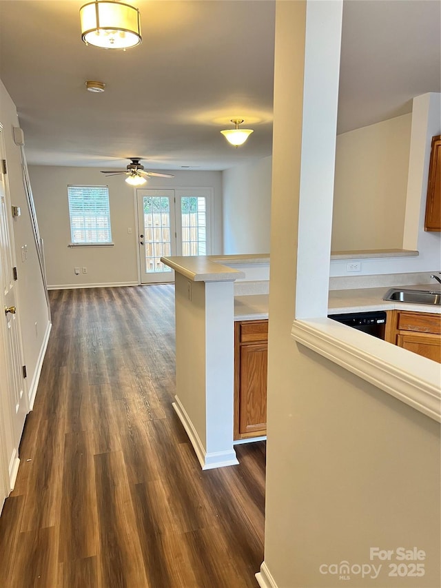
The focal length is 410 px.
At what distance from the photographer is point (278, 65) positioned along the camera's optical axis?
1.33 metres

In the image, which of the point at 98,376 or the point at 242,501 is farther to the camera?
the point at 98,376

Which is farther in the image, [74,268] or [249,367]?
[74,268]

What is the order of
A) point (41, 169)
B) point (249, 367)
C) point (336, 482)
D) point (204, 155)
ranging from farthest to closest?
point (41, 169) > point (204, 155) > point (249, 367) > point (336, 482)

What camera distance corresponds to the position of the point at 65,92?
119 inches

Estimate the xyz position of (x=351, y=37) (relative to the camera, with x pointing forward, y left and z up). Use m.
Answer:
(2.15, -0.69, 1.35)

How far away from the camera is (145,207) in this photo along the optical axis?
8.33m

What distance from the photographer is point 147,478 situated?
231cm

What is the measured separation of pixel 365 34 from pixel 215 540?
2.62 m

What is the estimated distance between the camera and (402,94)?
3.13 meters

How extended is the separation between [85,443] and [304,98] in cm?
243

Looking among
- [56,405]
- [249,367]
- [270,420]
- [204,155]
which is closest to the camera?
[270,420]

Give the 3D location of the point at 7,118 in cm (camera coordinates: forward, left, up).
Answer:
(293, 154, 127)

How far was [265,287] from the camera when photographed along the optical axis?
298 cm

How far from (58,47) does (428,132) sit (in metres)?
2.70

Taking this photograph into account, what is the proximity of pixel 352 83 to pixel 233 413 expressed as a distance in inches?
95.2

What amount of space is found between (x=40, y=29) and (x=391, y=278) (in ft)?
9.39

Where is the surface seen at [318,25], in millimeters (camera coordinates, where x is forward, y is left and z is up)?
(1165, -281, 768)

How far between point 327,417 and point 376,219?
3356mm

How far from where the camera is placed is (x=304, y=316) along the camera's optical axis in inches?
52.1

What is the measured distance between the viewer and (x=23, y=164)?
12.7 feet

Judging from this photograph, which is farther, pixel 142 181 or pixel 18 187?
pixel 142 181

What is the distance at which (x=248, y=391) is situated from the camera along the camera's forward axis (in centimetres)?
254
